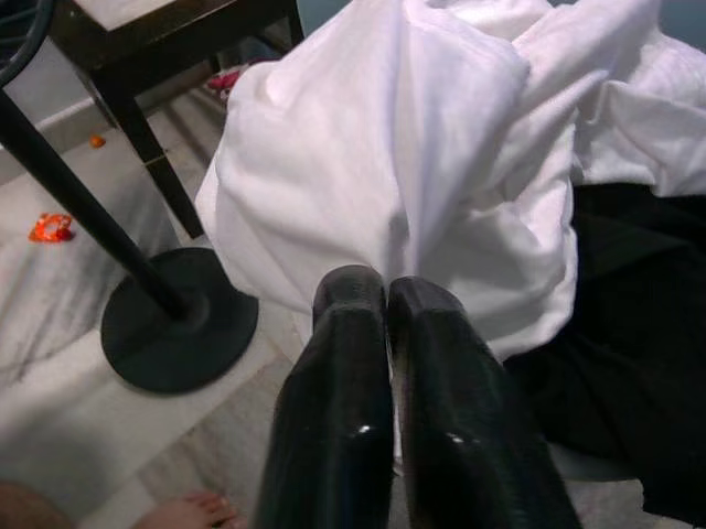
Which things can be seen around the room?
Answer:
White cloth, black cloth, black stand, dark wooden table, orange wrapper, gripper fingers, bare foot
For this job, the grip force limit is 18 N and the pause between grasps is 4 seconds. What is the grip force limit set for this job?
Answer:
The grip force limit is 18 N.
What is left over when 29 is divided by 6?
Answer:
The remainder is 5, because 6 times 4 is 24.
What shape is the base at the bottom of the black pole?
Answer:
Round, like a disc
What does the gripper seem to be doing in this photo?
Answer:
It seems to be picking up or handling a piece of laundry.
At what distance from the camera does the standing fan at pixel (178,320) appear? [centimeters] Answer in a sentence.
Answer:
It's 84.2 cm away.
For this image, is the camera closer to the surface at (513,254) or not, when compared with the surface at (397,66)? (Y/N)
Answer:
N.
